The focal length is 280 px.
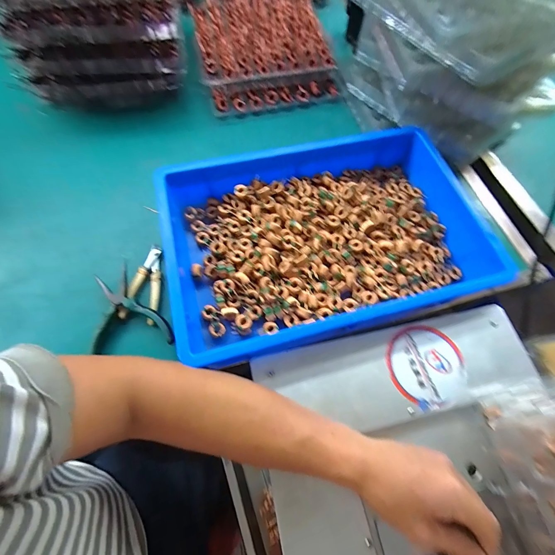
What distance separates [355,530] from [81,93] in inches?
30.96

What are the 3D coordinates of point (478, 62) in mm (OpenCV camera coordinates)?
(290, -311, 402)

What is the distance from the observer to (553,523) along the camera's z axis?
0.265 metres

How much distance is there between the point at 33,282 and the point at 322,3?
94.9 centimetres

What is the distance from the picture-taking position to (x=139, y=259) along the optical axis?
42.4 cm

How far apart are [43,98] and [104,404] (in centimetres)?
61.6

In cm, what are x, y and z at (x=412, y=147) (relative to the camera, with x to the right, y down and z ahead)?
(22.7, -21.9, 47.0)

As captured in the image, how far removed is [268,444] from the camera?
268 millimetres

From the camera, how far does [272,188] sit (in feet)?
1.481

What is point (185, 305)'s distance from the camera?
0.394 metres

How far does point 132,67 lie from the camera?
0.495 meters

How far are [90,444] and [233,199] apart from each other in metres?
0.352

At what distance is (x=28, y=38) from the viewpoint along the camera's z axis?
0.436m

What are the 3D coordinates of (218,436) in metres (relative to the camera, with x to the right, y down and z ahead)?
(-0.056, 0.151, 0.265)

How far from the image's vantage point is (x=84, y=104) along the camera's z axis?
542 mm

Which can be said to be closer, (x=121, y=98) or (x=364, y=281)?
(x=364, y=281)

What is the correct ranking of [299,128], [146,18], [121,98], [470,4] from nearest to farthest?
1. [470,4]
2. [146,18]
3. [121,98]
4. [299,128]

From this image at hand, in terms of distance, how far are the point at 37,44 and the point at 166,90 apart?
192 mm

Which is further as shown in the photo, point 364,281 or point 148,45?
point 148,45

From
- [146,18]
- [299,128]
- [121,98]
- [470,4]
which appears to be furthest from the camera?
[299,128]

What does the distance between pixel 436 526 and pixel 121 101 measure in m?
0.766

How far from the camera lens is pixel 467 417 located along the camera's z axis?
0.328 metres

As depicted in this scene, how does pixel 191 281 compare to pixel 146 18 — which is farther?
pixel 146 18
